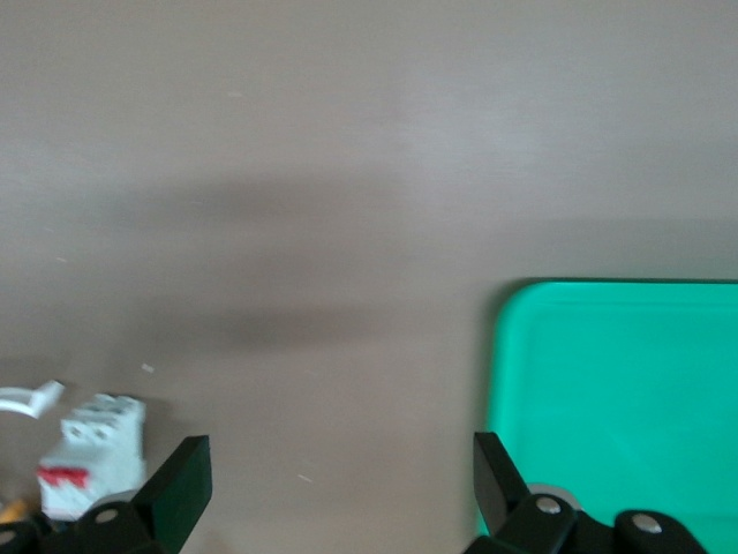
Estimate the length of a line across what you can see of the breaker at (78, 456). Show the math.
Actual size ≈ 7.0 cm
Edges: (42, 457), (142, 456)
Size in the image = √((142 − 42)² + (457 − 456)²) = 100 px
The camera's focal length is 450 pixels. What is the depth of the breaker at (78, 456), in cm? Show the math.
Depth = focal length × actual size / size in the image = 450 × 7.0 / 100 = 31.5 cm
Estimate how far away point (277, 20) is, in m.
0.30
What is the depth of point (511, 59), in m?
0.30
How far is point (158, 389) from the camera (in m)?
0.36
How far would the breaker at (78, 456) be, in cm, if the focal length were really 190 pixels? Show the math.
Depth = focal length × actual size / size in the image = 190 × 7.0 / 100 = 13.3 cm
